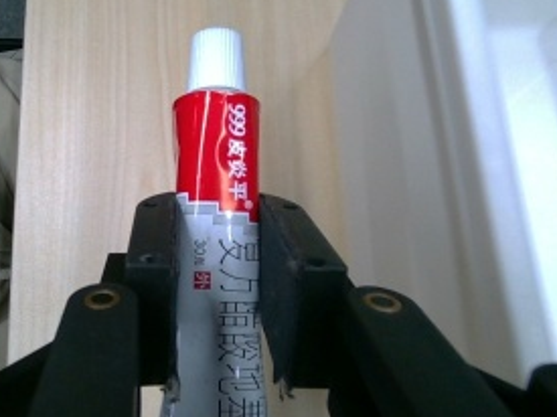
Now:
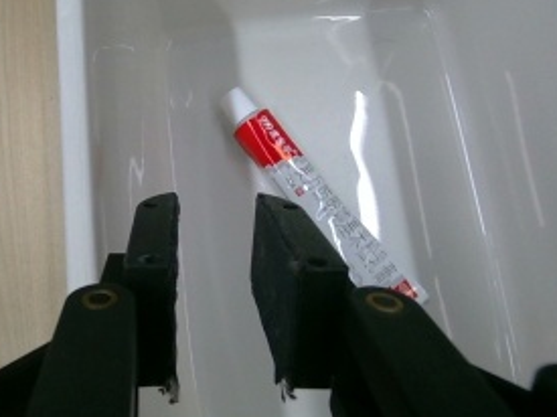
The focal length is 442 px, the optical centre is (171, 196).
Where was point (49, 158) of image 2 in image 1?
hidden
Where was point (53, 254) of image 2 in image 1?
hidden
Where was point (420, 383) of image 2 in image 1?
on the gripper
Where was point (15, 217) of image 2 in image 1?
hidden
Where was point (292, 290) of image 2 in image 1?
on the gripper
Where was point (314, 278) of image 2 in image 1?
on the gripper
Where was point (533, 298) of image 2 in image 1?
out of view
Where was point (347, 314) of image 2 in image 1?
on the gripper
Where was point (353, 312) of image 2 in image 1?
on the gripper
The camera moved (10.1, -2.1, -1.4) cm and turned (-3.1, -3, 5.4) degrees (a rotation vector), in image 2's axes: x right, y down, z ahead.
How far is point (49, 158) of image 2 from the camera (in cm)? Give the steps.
Match in image 1: hidden, so can't triangulate
Estimated depth: about 24.8 cm
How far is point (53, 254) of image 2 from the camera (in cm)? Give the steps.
Match in image 1: hidden, so can't triangulate
Estimated depth: about 23.7 cm
